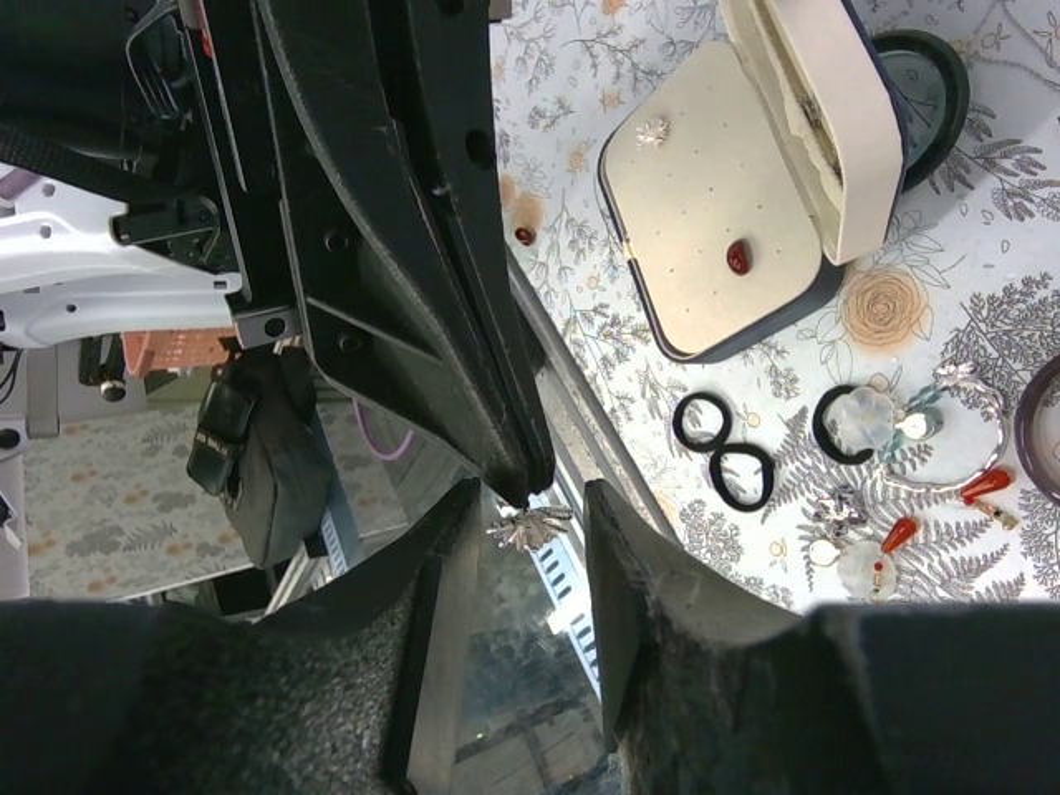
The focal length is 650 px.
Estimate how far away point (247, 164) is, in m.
0.15
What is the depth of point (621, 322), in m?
0.45
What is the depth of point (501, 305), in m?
0.15
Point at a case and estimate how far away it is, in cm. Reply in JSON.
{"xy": [779, 158], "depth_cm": 31.7}
